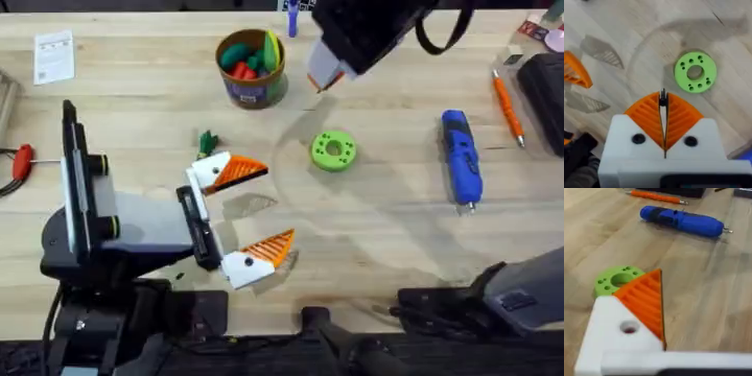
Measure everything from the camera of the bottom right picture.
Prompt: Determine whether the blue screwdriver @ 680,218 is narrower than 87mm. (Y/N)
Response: Y.

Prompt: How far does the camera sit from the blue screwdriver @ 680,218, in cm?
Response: Approximately 56.9cm.

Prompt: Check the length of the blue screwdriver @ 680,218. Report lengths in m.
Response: Approximately 0.220m.

